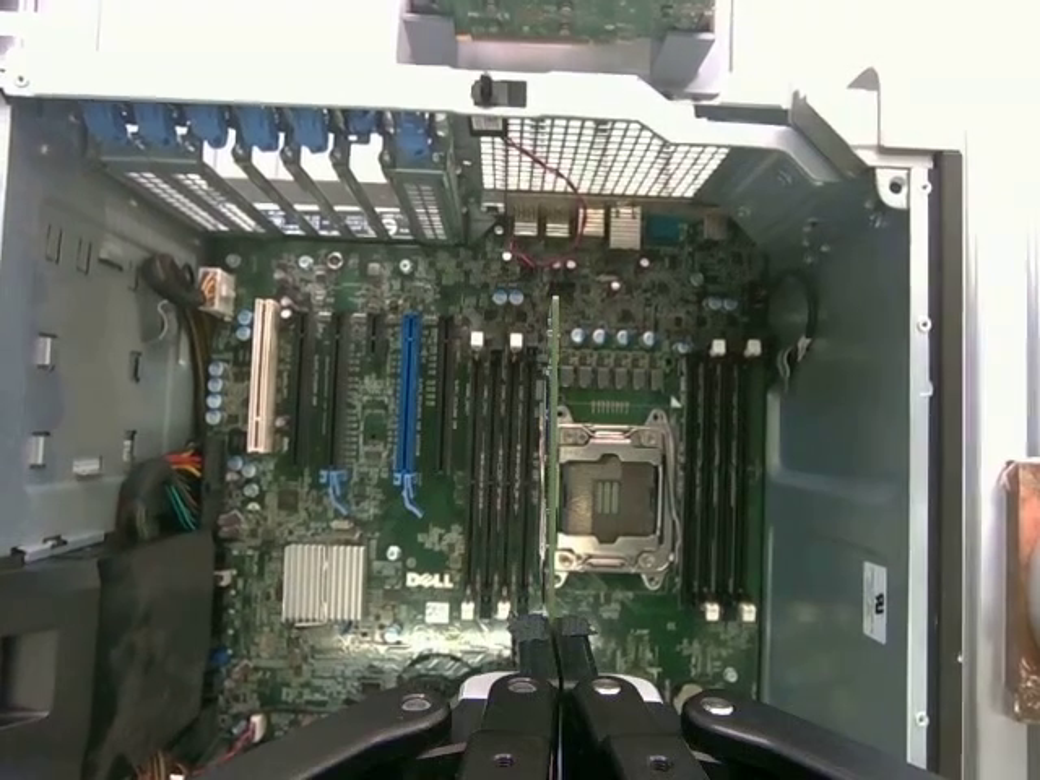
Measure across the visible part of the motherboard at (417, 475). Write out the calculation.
Physical size ≈ 30.7 cm
Edges: (226, 487), (761, 456)
Apparent size = √((761 - 226)² + (487 - 456)²) = 536 px
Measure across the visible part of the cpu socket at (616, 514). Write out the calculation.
Physical size ≈ 8.3 cm
Edges: (614, 573), (619, 427)
Apparent size = √((619 - 614)² + (573 - 427)²) = 146 px
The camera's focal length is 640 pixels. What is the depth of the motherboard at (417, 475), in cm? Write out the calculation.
Distance = focal length × physical size / apparent size = 640 × 30.7 / 536 = 36.7 cm
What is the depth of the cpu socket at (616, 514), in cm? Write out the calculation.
Distance = focal length × physical size / apparent size = 640 × 8.3 / 146 = 36.4 cm
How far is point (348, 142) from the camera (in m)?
0.264
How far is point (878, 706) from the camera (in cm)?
24.6
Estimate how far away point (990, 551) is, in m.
0.395
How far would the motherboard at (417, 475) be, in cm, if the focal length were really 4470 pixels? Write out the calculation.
Distance = focal length × physical size / apparent size = 4470 × 30.7 / 536 = 256.0 cm
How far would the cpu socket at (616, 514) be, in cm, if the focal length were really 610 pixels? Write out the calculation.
Distance = focal length × physical size / apparent size = 610 × 8.3 / 146 = 34.7 cm
